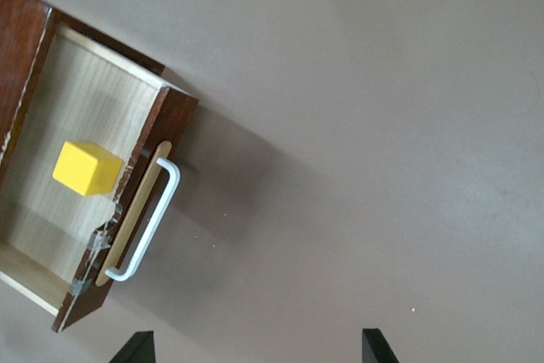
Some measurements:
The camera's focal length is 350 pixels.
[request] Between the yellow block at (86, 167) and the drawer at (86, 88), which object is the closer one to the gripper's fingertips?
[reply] the yellow block
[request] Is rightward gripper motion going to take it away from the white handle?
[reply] yes
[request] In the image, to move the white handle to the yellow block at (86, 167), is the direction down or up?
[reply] up
